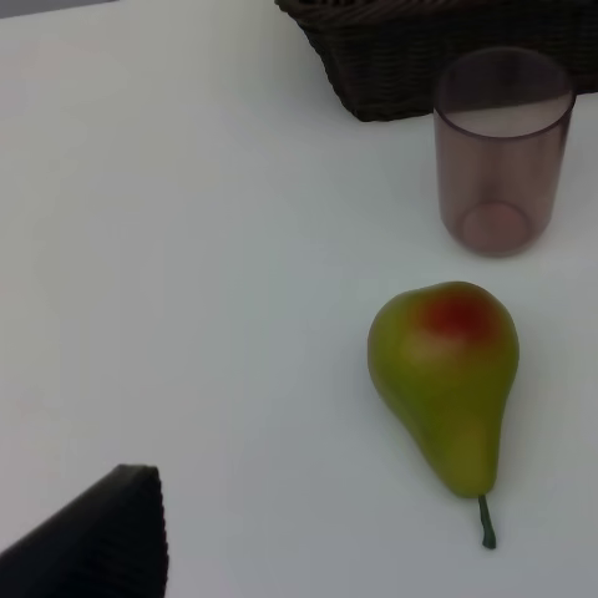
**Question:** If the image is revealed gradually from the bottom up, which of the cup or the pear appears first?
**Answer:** the pear

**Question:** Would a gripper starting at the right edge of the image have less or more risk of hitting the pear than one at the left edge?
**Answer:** more

